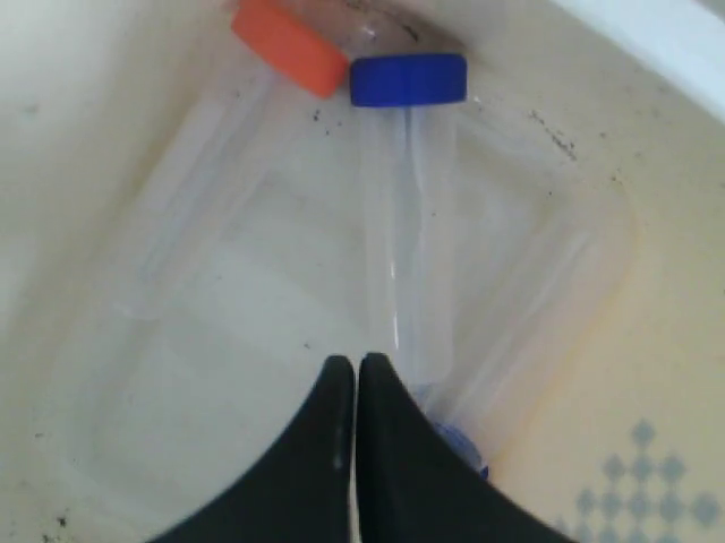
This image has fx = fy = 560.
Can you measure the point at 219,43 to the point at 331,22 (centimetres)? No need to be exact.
3 cm

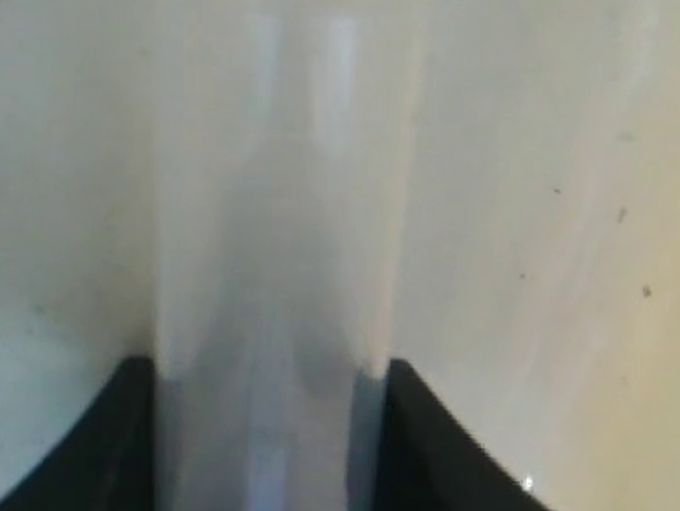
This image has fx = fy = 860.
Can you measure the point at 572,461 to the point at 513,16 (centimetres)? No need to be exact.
8 cm

